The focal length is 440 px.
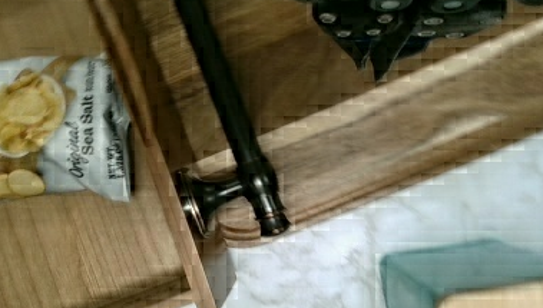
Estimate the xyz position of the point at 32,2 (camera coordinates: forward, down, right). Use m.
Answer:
(0.391, -0.133, -0.209)

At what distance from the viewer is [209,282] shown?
0.291 metres

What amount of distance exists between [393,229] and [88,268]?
0.264 m

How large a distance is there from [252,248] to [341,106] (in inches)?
5.89

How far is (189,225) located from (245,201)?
10.2 cm

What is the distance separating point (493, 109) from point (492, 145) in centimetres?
3.2

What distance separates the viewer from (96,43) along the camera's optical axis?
1.256 feet

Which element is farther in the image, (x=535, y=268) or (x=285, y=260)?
(x=285, y=260)

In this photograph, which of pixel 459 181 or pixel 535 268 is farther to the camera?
pixel 459 181

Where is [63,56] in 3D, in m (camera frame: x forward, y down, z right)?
(0.363, -0.079, -0.168)

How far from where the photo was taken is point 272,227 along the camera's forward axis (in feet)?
1.038

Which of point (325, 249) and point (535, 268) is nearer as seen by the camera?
point (535, 268)

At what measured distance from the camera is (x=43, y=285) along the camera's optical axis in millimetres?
379

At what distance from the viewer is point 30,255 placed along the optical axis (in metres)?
0.380

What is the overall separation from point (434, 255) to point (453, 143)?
0.098 metres

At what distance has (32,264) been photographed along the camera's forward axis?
38.0 cm

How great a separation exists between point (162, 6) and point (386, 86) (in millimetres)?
212

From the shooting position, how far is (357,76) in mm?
390

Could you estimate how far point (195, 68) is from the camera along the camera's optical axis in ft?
1.295

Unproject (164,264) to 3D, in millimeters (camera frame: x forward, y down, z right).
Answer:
(378, 93, -90)

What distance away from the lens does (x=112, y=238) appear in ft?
1.241
